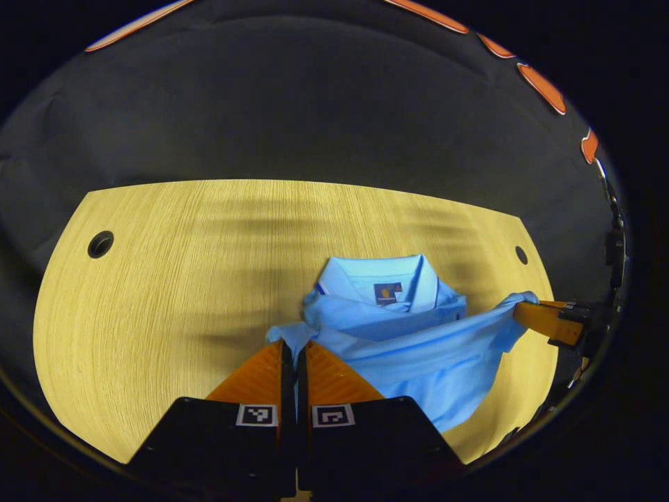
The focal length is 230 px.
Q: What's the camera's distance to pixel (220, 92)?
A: About 17.9 centimeters.
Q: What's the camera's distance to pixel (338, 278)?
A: About 28.5 centimeters.
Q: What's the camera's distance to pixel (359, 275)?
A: About 29.6 centimeters.
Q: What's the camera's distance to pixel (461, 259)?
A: About 38.5 centimeters.
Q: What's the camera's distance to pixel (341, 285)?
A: About 27.9 centimeters.
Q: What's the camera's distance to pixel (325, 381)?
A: About 9.3 centimeters.
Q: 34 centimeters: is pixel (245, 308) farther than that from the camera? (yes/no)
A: no
